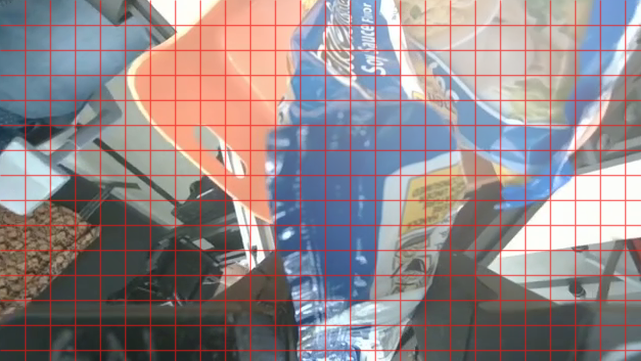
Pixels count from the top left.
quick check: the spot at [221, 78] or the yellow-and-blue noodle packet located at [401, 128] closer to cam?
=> yellow-and-blue noodle packet located at [401, 128]
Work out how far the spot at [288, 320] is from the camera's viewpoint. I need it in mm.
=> 68
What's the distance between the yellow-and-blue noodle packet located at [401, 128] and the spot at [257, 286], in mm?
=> 41
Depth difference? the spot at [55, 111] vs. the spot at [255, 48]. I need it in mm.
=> 389
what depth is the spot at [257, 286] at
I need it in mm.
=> 65
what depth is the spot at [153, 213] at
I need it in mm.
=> 1774
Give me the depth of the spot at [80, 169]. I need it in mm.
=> 1641
